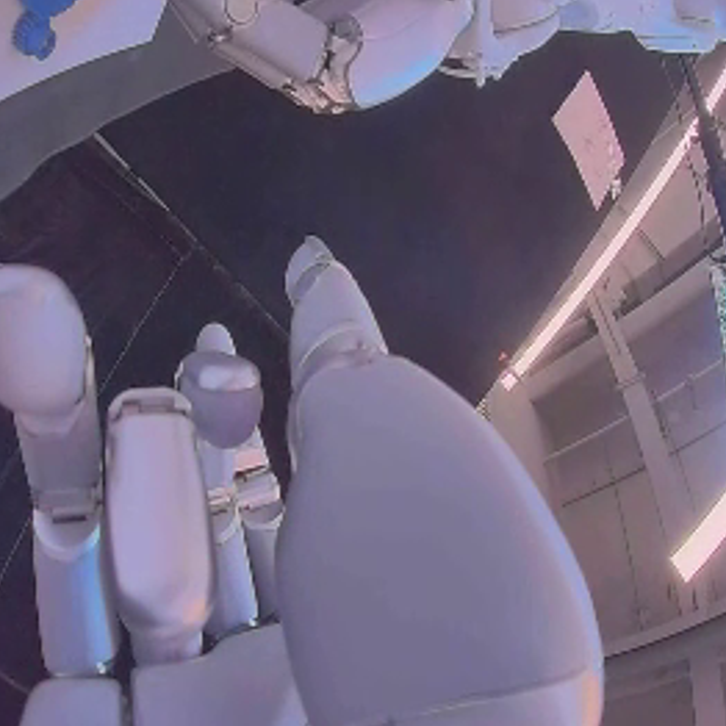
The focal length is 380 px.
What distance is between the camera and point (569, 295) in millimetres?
2273

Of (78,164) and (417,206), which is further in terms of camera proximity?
(417,206)

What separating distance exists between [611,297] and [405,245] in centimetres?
248.7

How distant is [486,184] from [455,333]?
0.38 meters

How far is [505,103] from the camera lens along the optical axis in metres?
0.94

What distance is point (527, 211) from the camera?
1070mm

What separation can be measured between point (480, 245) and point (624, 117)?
0.68 m

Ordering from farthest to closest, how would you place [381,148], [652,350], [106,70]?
[652,350]
[381,148]
[106,70]

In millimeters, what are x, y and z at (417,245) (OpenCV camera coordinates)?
(154, -265, 1035)

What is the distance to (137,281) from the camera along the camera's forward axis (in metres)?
0.74

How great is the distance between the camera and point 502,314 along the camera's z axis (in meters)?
1.18

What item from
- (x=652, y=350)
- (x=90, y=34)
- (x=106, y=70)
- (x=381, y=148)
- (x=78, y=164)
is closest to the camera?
(x=90, y=34)

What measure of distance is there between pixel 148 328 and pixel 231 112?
0.46 m

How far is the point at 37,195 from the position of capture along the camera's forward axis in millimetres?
559

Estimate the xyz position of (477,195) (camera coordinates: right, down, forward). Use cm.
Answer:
(33.4, -38.7, 102.1)

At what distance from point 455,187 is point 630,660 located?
1.77 m

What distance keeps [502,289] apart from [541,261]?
160 mm

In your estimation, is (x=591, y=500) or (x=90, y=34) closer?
(x=90, y=34)

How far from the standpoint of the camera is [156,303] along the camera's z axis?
0.76 m

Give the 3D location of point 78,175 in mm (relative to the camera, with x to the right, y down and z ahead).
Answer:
(-626, -354, 652)

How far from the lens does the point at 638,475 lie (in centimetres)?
230.5

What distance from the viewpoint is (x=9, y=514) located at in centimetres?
43.4

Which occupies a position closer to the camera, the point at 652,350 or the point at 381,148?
the point at 381,148
